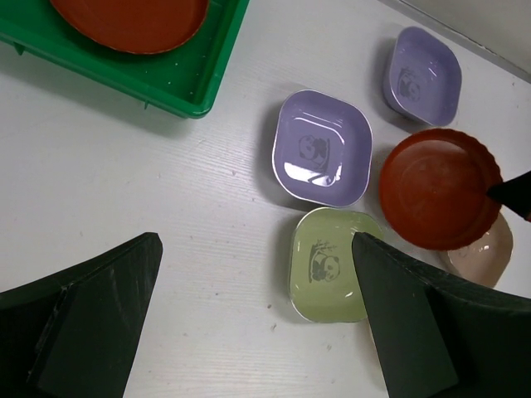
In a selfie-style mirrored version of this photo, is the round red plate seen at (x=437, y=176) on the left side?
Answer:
yes
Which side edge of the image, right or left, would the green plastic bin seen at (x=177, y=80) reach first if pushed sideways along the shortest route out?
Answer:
left
